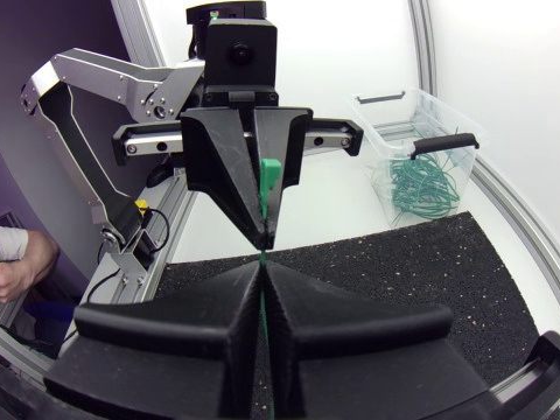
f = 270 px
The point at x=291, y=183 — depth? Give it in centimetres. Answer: 16.5 cm
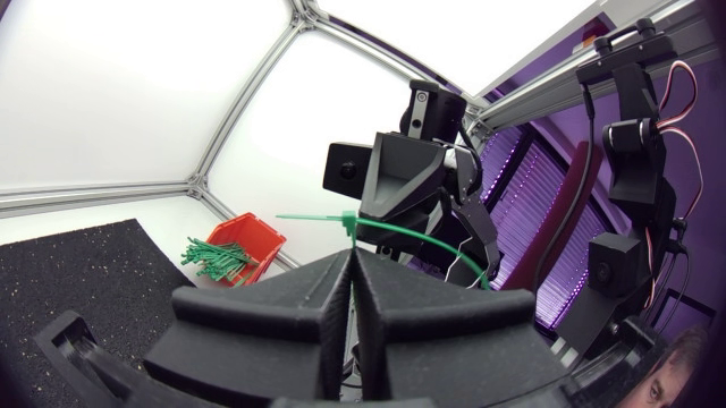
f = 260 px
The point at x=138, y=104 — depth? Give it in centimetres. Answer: 44.1 cm
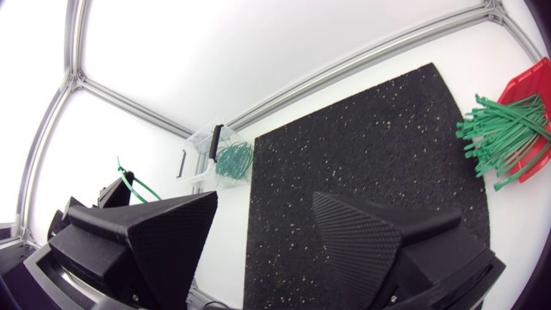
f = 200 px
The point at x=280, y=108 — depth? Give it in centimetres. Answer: 66.0 cm
